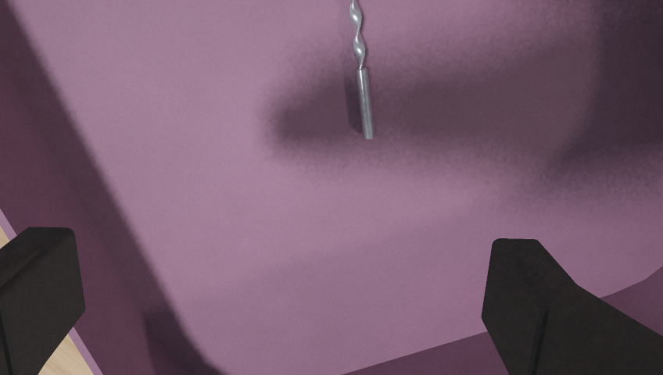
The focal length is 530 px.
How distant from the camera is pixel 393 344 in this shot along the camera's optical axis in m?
0.233

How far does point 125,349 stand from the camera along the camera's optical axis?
204 millimetres

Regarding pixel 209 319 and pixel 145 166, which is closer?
pixel 145 166

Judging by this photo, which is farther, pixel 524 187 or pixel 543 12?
pixel 524 187

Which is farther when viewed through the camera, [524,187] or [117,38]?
[524,187]

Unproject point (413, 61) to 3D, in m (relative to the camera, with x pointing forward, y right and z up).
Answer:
(0.191, 0.030, 0.046)

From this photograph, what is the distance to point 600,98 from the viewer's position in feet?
0.646

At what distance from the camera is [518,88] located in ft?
0.640

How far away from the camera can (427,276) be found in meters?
0.222

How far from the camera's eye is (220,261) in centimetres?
21.7

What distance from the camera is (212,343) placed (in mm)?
231

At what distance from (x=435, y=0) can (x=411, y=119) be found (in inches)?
1.69

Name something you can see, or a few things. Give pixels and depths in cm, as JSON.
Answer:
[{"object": "tray", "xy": [288, 192], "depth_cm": 20.7}]

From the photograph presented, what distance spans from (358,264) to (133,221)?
93mm

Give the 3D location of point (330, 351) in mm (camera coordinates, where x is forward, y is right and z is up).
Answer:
(234, -1, -73)

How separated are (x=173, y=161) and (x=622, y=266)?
19.0 cm

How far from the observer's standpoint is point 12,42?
0.185 metres

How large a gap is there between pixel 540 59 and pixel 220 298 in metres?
0.158
